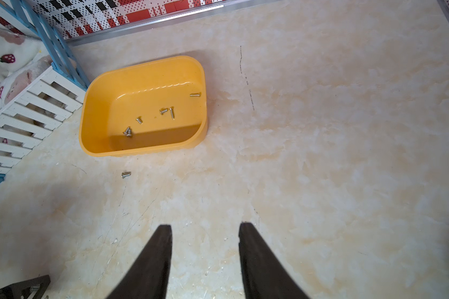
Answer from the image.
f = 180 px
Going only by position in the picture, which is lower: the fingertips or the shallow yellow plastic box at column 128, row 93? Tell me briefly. In the picture, the fingertips appear lower than the shallow yellow plastic box at column 128, row 93.
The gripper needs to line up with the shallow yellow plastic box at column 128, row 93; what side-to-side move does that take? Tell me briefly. 6.8 inches to the left, roughly.
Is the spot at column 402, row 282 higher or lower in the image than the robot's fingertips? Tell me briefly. The spot at column 402, row 282 is lower in the image.
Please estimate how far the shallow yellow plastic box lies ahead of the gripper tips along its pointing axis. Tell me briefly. 13.7 inches more.
